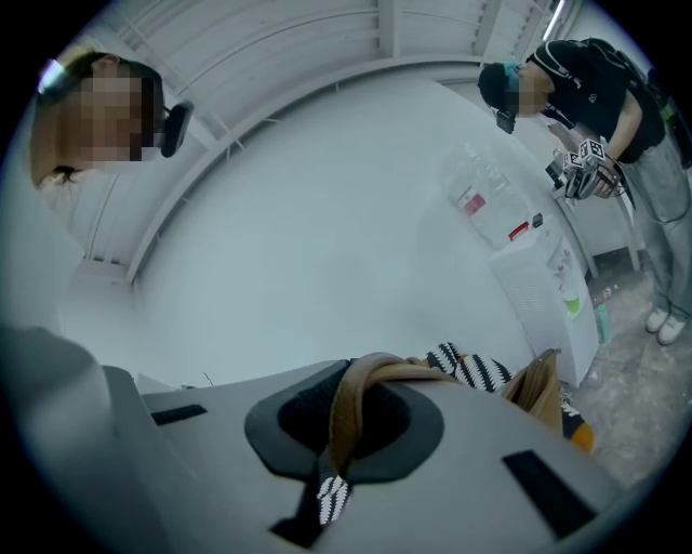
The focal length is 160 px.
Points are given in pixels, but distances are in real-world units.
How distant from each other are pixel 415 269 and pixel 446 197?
0.47m

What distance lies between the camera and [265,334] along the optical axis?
849 mm

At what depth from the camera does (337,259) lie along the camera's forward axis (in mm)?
833

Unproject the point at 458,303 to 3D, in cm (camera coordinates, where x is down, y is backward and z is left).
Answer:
(11.7, -73.0, -55.8)

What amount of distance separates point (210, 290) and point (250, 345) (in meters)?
0.51

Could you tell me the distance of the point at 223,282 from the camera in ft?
3.03

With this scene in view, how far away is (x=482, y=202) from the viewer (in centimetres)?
55.2

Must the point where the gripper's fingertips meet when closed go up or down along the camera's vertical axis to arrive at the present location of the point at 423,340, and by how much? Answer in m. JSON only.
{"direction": "down", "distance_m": 0.245}

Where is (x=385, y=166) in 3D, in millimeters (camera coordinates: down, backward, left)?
(-693, -853, -220)

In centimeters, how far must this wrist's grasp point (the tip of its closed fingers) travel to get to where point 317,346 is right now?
77.2

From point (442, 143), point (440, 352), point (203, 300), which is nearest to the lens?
point (440, 352)

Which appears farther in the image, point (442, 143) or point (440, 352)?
point (442, 143)

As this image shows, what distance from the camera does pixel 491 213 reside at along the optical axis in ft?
1.81

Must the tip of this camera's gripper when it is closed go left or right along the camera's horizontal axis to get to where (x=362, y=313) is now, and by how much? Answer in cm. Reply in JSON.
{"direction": "right", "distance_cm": 7.4}

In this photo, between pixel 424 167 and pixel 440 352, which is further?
pixel 424 167

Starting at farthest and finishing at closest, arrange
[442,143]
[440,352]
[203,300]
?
[203,300] > [442,143] > [440,352]

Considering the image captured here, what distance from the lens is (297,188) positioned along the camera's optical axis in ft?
2.99

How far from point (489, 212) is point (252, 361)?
1.48 metres

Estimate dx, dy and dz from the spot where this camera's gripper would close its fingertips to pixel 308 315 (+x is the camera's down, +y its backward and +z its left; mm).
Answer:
(131, -718, 205)

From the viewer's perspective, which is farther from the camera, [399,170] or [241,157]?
[241,157]

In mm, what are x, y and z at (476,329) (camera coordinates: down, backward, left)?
(256, -701, -662)

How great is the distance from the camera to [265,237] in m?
0.91

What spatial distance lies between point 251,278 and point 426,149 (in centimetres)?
138.0

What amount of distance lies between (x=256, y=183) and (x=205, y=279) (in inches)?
30.92

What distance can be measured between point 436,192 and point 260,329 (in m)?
1.29

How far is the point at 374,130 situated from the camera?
35.15 inches

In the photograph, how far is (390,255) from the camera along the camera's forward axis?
800 millimetres
